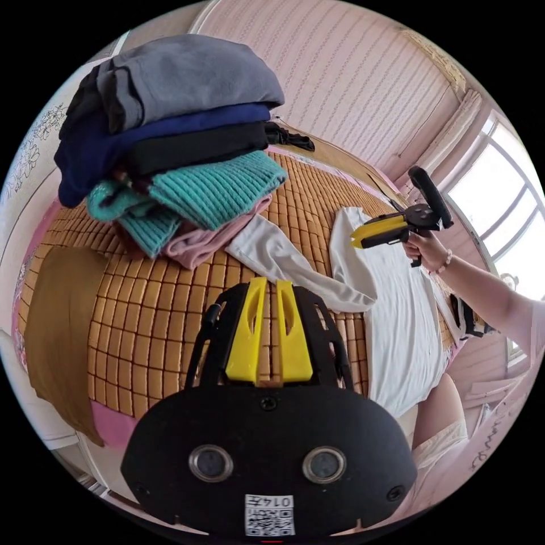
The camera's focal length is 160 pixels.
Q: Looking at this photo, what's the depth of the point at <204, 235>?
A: 9.6 inches
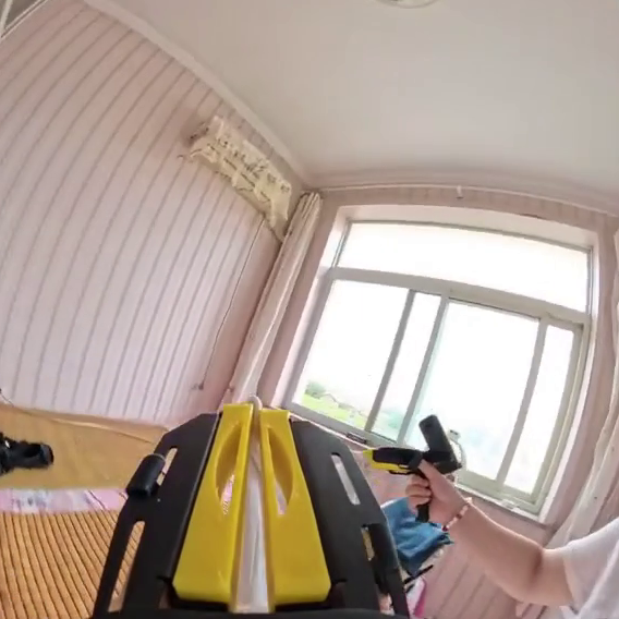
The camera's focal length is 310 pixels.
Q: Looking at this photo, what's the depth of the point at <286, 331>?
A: 117.2 inches
